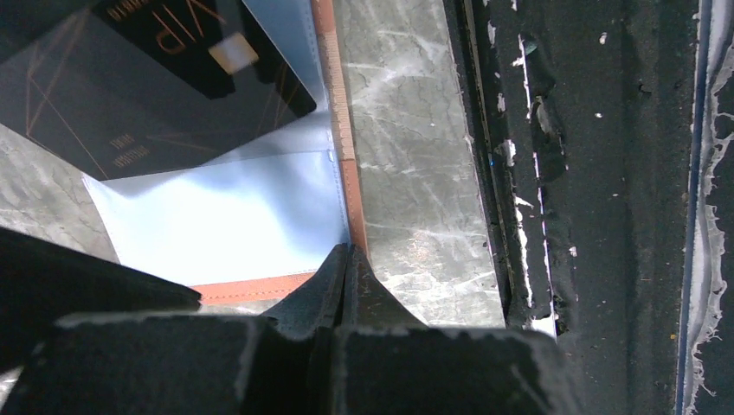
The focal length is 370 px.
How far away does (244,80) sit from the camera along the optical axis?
11.5 cm

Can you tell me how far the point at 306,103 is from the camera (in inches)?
4.95

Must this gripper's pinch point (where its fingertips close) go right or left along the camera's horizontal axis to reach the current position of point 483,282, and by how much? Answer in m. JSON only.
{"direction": "right", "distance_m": 0.056}

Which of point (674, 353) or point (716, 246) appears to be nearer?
point (716, 246)

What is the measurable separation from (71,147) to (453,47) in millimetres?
131

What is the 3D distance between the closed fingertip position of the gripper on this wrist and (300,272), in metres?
0.024

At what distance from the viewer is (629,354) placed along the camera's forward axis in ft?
0.553

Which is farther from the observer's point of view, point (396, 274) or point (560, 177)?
point (396, 274)

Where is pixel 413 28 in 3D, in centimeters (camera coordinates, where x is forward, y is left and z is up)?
(12.0, -1.5, 5.8)

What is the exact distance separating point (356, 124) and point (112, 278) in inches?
3.48

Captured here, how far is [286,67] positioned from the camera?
0.116m

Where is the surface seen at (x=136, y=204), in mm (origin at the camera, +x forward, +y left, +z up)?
(145, 90, 2)

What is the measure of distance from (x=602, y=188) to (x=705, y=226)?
0.041m

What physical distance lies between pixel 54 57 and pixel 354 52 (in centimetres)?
8.4

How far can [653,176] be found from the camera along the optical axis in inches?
5.23

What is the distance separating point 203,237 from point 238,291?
29mm

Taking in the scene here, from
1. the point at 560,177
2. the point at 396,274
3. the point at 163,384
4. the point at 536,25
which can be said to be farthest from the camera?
the point at 396,274

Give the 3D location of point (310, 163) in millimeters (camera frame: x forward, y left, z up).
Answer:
(137, 20, 17)

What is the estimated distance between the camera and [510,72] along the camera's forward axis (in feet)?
0.401

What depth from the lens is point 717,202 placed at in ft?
0.428

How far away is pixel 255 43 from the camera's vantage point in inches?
4.25

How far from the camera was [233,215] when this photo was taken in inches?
5.73

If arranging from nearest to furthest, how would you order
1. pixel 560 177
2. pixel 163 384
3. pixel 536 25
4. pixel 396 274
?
pixel 163 384 < pixel 536 25 < pixel 560 177 < pixel 396 274

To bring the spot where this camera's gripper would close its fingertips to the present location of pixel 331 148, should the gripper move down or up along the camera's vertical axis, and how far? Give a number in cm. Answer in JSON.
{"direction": "up", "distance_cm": 4.0}

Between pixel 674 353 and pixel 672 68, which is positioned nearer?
pixel 672 68

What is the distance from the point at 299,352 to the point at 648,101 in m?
0.140

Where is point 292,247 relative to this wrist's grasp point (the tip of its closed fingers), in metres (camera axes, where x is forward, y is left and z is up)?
(0.002, 0.024, 0.002)
